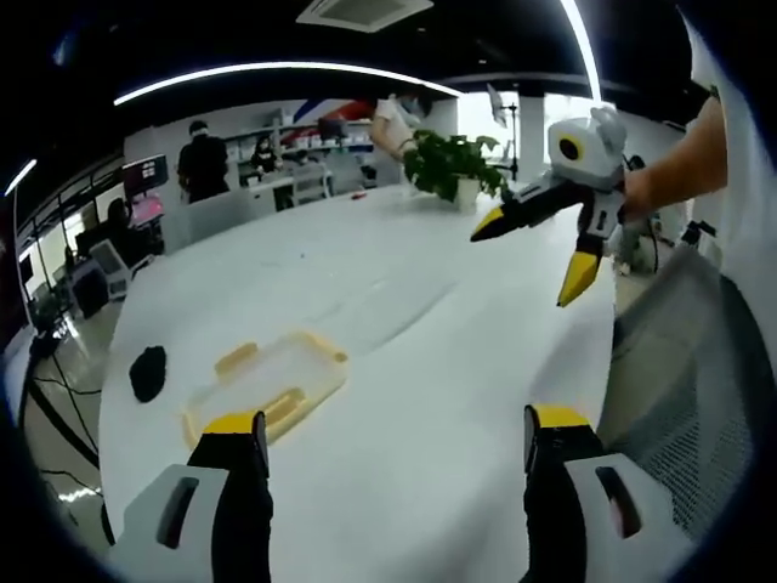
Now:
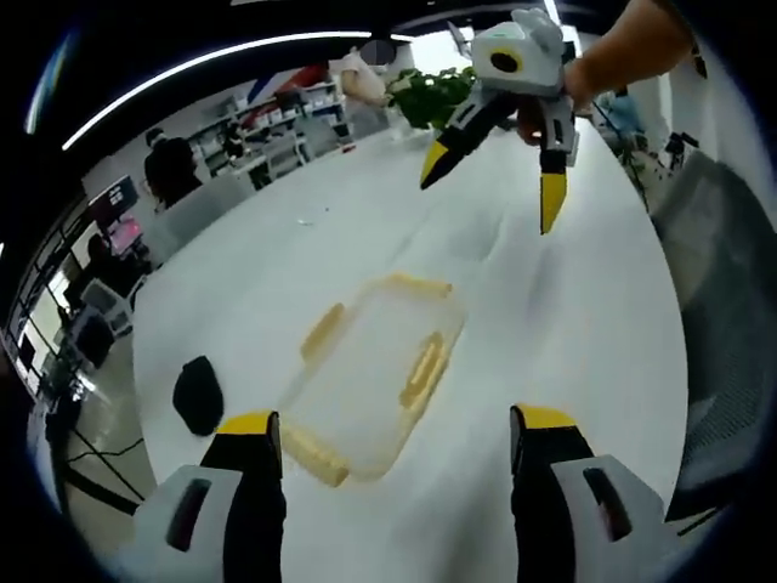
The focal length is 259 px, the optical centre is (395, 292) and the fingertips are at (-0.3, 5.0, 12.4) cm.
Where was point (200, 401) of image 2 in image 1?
[149, 378]
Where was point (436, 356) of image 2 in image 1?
[291, 405]
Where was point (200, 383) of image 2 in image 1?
[153, 366]
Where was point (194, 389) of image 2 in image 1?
[147, 369]
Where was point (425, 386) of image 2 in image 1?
[278, 422]
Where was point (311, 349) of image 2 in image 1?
[224, 369]
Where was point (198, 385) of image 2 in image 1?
[150, 367]
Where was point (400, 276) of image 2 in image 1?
[310, 336]
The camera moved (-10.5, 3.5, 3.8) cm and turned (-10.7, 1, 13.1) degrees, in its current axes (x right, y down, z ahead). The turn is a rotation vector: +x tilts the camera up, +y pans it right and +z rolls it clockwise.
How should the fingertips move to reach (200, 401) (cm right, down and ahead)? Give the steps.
Same point in image 1: (149, 378)
Lens distortion: too large to triangulate
Depth by eye ~ 19.3 cm
Right of the camera ~ -20.1 cm
Down from the camera ~ 11.3 cm
Offset = (right, down, depth) - fingertips = (-20.1, 11.3, 19.3) - (-0.3, 5.0, 12.4) = (-19.8, 6.3, 6.9) cm
Between the fingers? no
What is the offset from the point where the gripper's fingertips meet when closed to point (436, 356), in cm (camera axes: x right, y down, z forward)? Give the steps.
Same point in image 1: (291, 405)
Lens distortion: too large to triangulate
Depth by eye ~ 18.2 cm
Right of the camera ~ 3.0 cm
Down from the camera ~ 4.6 cm
Offset = (right, down, depth) - fingertips = (3.0, 4.6, 18.2) - (-0.3, 5.0, 12.4) = (3.3, -0.4, 5.8) cm
Between the fingers? no
